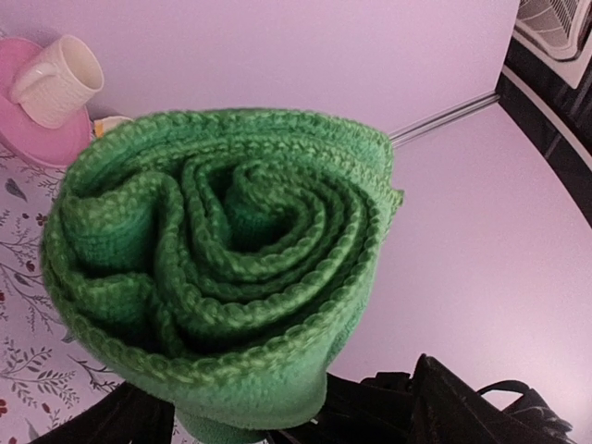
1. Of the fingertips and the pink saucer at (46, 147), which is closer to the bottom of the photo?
The fingertips are nearer the bottom of the photo than the pink saucer at (46, 147).
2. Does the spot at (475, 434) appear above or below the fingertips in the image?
In the image, the spot at (475, 434) is below the fingertips.
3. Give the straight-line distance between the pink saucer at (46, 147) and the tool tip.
It's 393 mm.
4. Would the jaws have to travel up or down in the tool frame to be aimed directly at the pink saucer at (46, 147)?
Shift up.
